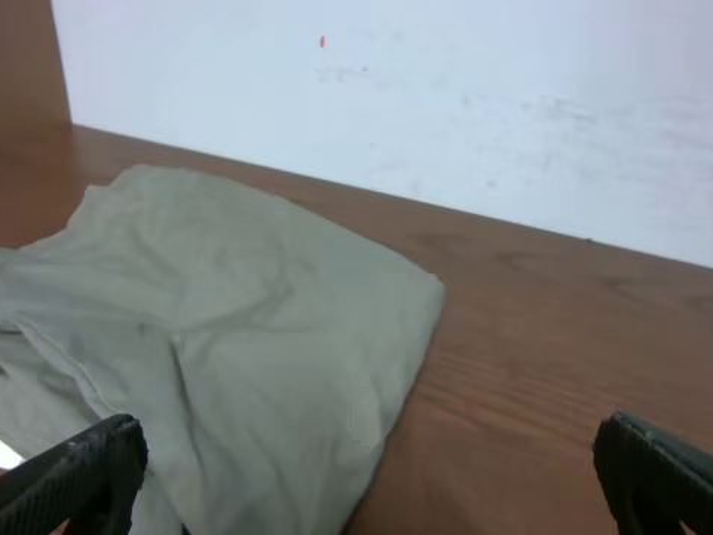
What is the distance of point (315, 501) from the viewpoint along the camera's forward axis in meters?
0.220

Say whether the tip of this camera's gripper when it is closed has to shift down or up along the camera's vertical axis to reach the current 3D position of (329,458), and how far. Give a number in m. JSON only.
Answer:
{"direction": "down", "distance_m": 0.061}

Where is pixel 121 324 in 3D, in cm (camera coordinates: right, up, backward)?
(-13.1, -3.2, -27.2)

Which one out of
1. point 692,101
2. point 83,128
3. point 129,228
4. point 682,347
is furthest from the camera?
point 83,128

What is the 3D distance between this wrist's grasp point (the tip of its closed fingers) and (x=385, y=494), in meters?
0.199

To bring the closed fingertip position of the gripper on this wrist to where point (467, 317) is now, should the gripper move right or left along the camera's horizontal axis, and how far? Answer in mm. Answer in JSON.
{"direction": "right", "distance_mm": 95}

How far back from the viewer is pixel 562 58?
50.6 cm

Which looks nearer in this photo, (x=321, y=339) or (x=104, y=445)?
(x=104, y=445)

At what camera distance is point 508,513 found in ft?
0.881

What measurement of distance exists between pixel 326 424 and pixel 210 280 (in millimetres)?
131

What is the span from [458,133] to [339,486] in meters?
0.447

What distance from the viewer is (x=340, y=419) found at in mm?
257

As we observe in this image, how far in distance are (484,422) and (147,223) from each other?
0.274 meters

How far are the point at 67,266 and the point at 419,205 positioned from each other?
40.5 cm

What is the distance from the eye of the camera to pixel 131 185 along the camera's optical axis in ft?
1.226

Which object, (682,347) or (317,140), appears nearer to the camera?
(682,347)

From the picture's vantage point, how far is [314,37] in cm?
55.9

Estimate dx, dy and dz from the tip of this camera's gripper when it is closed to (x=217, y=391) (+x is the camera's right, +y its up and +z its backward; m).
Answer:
(-0.074, -0.030, -0.157)

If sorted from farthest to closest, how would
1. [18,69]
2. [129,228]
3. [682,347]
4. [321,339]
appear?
[18,69]
[682,347]
[129,228]
[321,339]

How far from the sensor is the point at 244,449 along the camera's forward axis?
0.731 feet

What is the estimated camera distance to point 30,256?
318 mm

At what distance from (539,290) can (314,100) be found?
0.348 m

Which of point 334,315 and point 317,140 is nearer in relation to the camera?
point 334,315

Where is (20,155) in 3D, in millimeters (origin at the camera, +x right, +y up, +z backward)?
(-401, 134, -585)

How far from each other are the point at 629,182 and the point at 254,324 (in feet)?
1.555

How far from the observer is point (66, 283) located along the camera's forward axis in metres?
0.306

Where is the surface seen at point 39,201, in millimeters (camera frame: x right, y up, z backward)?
(-322, 67, -498)
